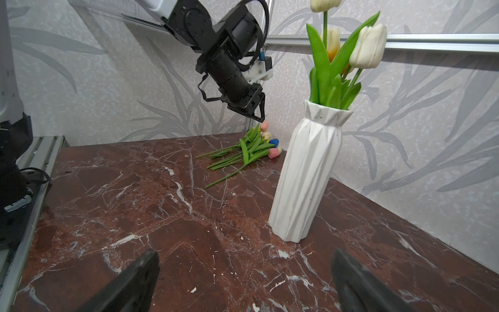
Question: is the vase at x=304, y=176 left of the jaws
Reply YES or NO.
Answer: NO

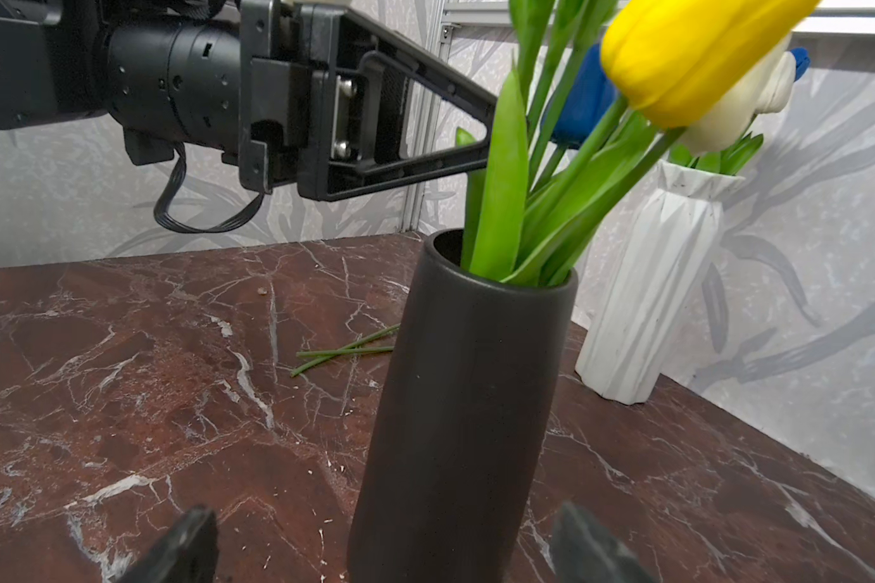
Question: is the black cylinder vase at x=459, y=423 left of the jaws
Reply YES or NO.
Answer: NO

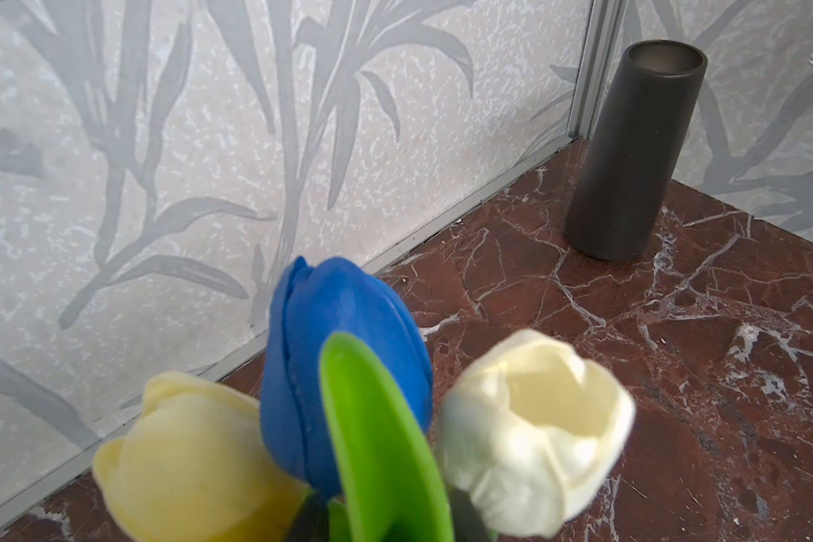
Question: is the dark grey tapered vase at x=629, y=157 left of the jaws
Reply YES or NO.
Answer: NO

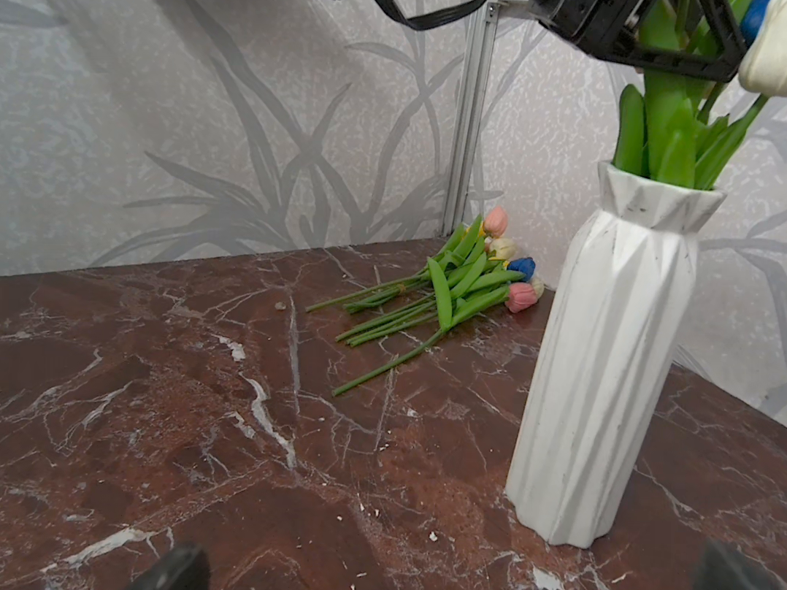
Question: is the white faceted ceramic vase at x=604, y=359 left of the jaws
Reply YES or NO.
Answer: NO

